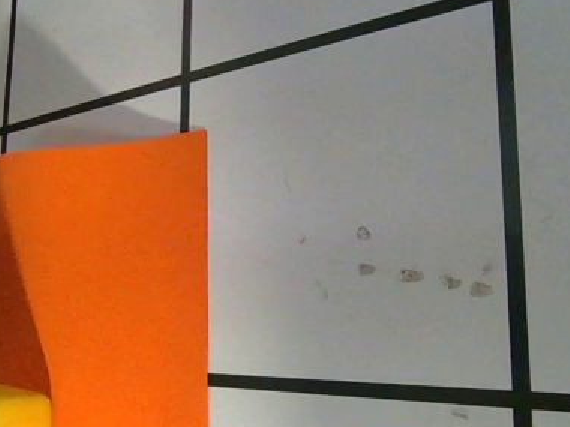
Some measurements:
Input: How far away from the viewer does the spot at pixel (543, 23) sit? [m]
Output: about 0.151 m
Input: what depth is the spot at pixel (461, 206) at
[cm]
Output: about 15.2 cm
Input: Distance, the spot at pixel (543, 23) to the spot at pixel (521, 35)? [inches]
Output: about 0.2 in
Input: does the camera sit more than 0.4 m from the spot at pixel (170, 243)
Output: no
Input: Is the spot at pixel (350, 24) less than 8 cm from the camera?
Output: no
